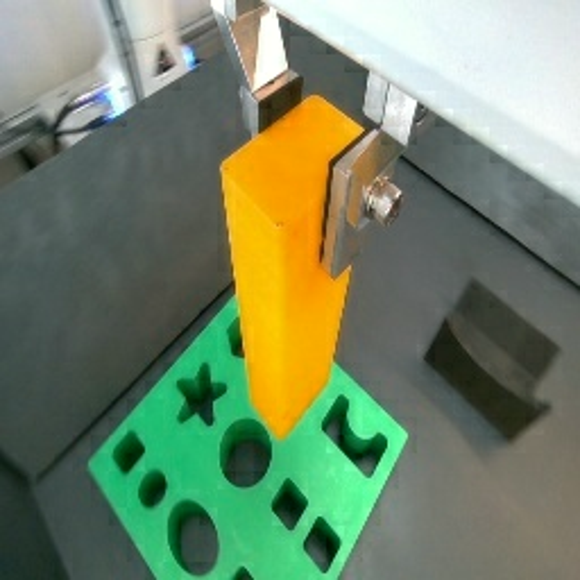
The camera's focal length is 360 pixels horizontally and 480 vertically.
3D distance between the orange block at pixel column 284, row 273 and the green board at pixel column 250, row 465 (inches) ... 11.8
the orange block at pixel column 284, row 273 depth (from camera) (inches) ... 5.2
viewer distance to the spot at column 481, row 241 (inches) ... 21.6
